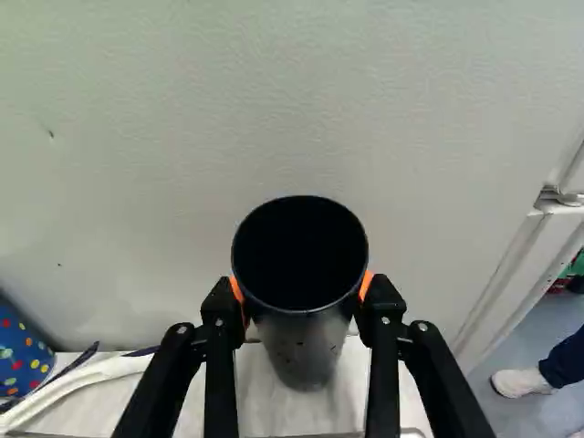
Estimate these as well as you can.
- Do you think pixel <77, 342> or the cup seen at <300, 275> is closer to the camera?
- It's the cup seen at <300, 275>.
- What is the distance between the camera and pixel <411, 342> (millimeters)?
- Around 116 millimeters.
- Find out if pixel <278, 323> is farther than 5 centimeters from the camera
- Yes
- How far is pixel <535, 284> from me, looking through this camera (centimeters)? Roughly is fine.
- I'd say 24 centimeters.
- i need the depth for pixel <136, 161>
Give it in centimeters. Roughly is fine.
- I'd estimate 15 centimeters.
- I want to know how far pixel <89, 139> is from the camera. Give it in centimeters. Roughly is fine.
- Approximately 14 centimeters.
